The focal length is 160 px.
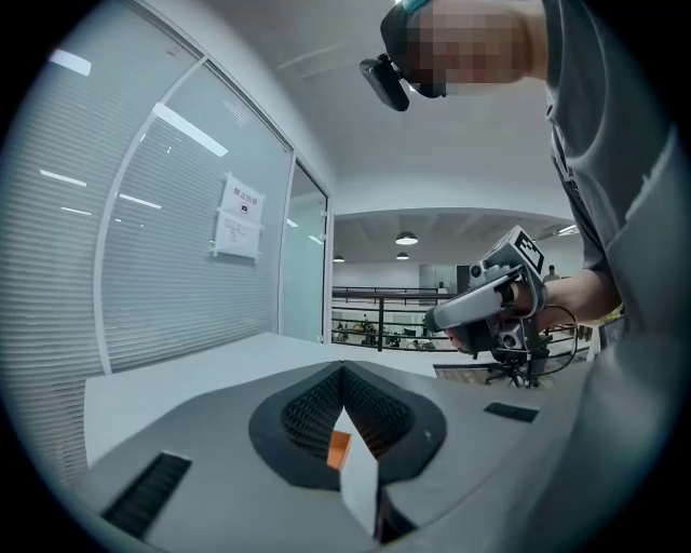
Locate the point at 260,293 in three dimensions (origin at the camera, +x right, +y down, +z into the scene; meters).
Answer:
(-0.595, 0.122, 1.066)

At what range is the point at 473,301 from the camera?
0.488ft

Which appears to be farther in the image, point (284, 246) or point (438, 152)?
point (438, 152)

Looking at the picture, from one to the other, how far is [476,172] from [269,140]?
267.3cm

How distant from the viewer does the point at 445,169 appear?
1909 millimetres

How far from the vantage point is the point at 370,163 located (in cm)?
224.8

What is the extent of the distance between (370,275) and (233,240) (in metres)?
4.734

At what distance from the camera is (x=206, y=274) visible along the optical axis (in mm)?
693

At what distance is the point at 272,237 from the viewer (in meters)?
1.166

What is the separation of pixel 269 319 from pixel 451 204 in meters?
2.518

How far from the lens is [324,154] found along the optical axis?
6.334ft

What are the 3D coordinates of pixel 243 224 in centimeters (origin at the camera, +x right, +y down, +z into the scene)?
(-63.7, -32.5, 89.6)

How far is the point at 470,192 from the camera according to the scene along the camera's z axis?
5.905ft

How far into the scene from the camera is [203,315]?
663 millimetres

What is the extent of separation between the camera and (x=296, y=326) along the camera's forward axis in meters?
1.569

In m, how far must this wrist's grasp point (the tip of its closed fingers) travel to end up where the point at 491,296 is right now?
0.162

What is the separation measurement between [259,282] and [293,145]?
131.1cm

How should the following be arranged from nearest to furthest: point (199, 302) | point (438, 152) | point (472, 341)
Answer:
point (472, 341) < point (199, 302) < point (438, 152)

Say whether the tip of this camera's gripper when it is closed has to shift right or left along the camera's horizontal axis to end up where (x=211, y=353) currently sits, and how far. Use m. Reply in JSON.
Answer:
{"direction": "left", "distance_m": 0.657}

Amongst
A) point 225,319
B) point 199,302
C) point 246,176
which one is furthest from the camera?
point 246,176

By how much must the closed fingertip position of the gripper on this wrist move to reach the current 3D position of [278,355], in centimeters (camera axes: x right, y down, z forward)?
(-33.2, 33.2, 59.6)

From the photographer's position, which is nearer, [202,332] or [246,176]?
[202,332]

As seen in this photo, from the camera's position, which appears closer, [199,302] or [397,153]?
[199,302]

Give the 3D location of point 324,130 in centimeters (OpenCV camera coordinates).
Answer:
(-30.5, -212.6, 189.1)

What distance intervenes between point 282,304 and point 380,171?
2.301 meters

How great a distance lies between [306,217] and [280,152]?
0.725 meters

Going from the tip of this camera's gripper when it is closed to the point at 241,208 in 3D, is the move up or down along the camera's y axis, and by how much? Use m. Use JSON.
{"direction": "up", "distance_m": 0.469}
